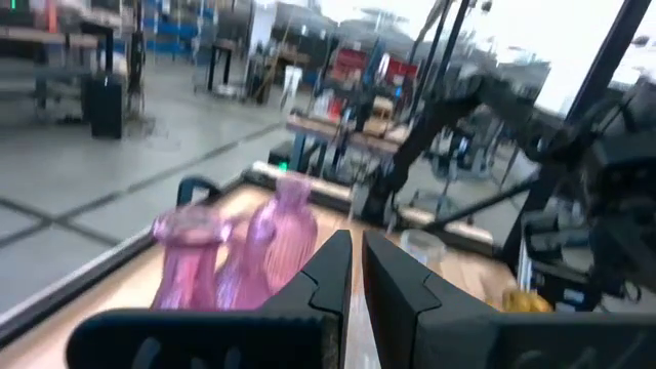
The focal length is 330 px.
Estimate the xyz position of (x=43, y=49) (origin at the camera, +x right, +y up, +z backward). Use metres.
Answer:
(-2.551, 1.225, -2.927)

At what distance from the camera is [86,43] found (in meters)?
3.181

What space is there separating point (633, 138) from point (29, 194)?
2.829 metres

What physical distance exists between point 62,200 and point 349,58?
3.691 m

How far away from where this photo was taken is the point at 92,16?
3460mm

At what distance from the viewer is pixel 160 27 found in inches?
218.09

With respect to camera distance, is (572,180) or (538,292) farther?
(538,292)

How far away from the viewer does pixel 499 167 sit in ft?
17.234

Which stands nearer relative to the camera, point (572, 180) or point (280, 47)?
point (572, 180)

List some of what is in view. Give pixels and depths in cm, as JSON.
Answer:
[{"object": "pink vases", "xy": [247, 251], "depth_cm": 22.8}]

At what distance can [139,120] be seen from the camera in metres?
3.971

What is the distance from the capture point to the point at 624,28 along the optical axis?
636 mm

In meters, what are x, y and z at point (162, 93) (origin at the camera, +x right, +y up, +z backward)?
(-2.692, 1.502, -5.300)

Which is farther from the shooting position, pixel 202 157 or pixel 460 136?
pixel 202 157

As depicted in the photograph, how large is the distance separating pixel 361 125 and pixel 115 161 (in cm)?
217.6

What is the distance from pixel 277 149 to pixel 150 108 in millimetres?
2914

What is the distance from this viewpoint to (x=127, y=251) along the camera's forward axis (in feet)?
1.778

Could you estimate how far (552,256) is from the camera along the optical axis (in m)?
0.350
